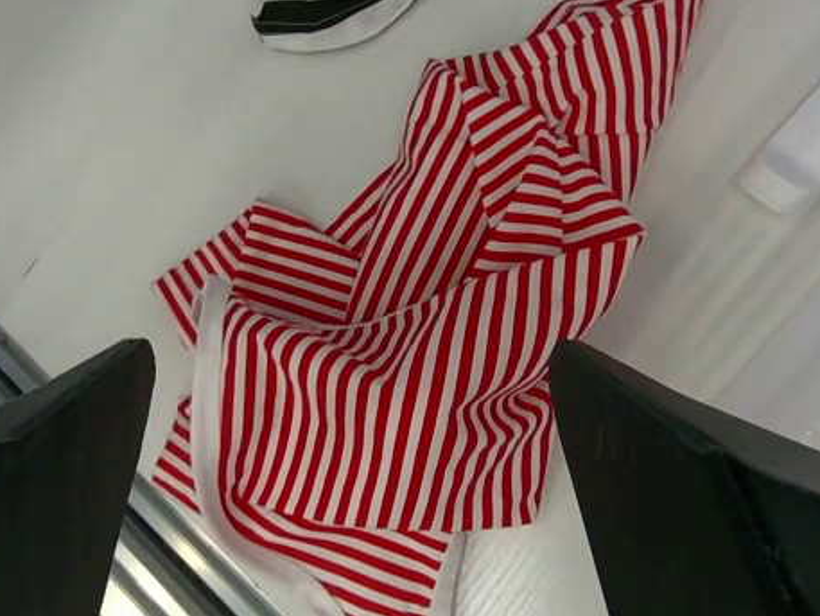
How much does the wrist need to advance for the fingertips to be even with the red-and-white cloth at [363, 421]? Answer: 0.059 m along the approach axis.
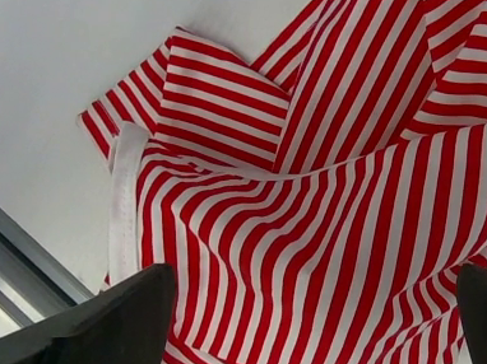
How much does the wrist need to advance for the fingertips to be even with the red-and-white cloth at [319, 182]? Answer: 0.067 m along the approach axis.
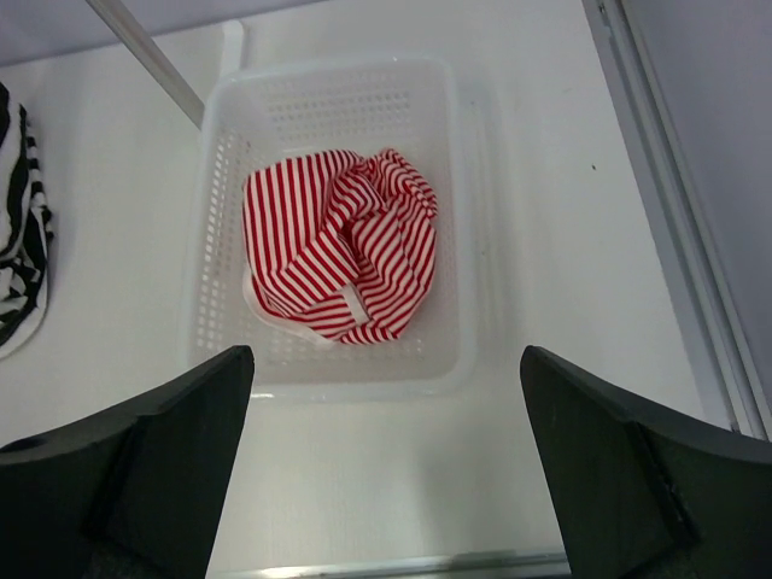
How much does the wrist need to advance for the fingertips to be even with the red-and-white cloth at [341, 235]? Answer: 0.238 m along the approach axis.
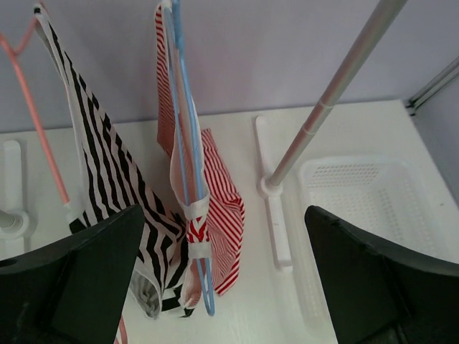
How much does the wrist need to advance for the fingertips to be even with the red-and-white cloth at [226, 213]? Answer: 0.231 m along the approach axis.
